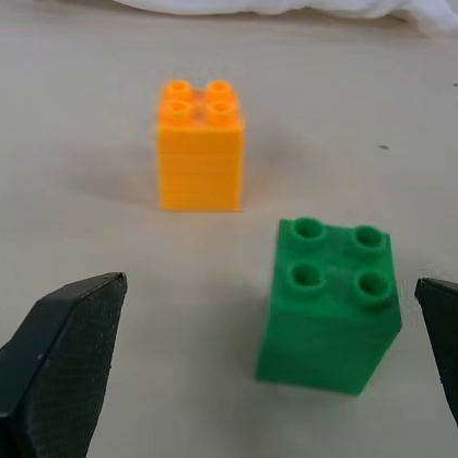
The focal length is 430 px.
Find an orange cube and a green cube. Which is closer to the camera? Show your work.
Orange cube: pixel (201, 142), depth ≈ 15.9 cm
Green cube: pixel (330, 305), depth ≈ 10.4 cm
Compare the depths: 10.4 < 15.9
Closer: green cube
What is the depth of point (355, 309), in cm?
10.3
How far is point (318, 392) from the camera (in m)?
0.12
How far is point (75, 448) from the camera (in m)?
0.07
